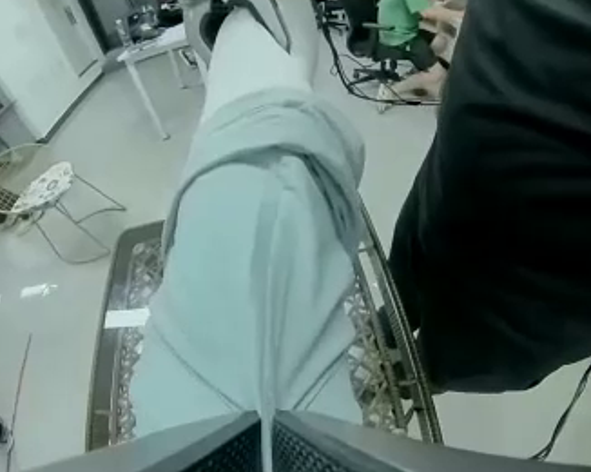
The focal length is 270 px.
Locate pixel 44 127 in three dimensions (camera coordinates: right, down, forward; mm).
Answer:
(-3129, -1517, 2625)

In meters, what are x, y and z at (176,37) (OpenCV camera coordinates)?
(-0.799, -1.446, 1.665)

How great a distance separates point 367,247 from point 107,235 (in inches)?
66.93

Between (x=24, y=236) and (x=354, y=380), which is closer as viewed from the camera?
(x=354, y=380)

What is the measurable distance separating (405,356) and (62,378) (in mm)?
1602

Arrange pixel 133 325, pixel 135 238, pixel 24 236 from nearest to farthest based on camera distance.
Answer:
pixel 133 325 → pixel 135 238 → pixel 24 236

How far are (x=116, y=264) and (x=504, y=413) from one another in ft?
5.399

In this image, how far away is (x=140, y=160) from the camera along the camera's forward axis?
2.055 m

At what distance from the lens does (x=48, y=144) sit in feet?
8.629

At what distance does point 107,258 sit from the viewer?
146.0cm

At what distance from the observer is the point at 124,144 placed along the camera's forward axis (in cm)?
225.9

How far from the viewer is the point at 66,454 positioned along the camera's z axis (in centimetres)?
77.4

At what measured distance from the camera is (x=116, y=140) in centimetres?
232.6

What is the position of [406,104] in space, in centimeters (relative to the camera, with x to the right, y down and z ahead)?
(101.0, -120.4, 235.3)

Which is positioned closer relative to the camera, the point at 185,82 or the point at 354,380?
the point at 354,380

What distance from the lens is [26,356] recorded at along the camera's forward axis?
1.064 meters

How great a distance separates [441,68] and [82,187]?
121.35 inches

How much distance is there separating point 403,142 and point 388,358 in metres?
1.936

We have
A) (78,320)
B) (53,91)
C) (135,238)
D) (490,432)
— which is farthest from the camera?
(53,91)

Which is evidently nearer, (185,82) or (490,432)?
(490,432)

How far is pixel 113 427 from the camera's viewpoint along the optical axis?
371mm

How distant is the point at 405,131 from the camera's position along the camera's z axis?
2.098 metres

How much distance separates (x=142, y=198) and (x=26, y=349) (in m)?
1.251
